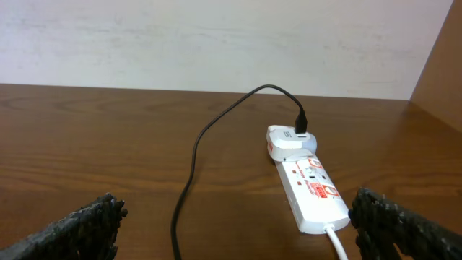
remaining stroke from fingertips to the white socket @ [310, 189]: 16.8 cm
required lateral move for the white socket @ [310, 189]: right
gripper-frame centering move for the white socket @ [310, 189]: right 10.3 cm, down 12.2 cm
